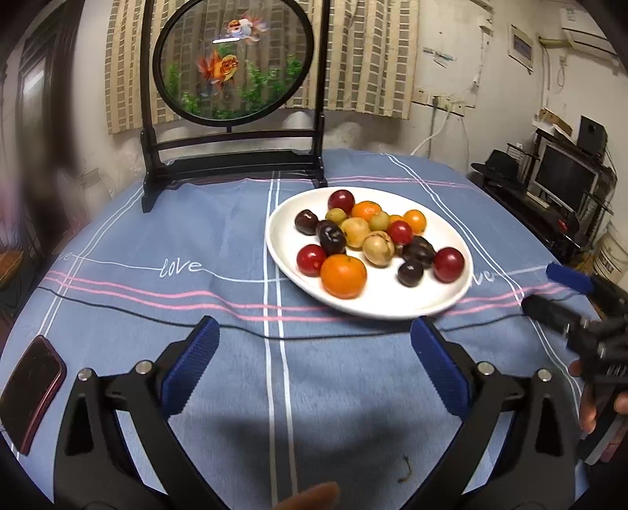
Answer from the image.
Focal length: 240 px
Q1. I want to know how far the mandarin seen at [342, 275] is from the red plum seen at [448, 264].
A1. Best guess: 12.4 cm.

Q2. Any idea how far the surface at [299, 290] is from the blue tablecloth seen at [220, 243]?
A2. Approximately 12.9 cm.

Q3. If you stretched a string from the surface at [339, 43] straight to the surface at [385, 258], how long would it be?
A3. I get 95.3 cm.

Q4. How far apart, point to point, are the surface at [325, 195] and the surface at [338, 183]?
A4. roughly 11.0 cm

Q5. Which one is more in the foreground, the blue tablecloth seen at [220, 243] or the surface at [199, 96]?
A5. The closer one is the blue tablecloth seen at [220, 243].

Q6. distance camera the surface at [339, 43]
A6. The surface at [339, 43] sits about 70.8 cm away.

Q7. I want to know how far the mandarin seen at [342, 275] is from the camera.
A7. It's roughly 21.5 cm from the lens.

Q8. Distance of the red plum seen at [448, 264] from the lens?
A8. About 23.6 cm from the camera.

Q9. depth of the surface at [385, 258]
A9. Approximately 25.7 cm.

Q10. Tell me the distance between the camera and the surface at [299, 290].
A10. About 24.4 cm from the camera.

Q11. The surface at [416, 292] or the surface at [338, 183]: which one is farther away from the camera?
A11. That would be the surface at [338, 183].

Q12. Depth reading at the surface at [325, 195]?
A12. That's 36.4 cm.

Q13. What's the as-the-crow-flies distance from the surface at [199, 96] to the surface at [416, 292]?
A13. Somewhere around 47.0 cm.

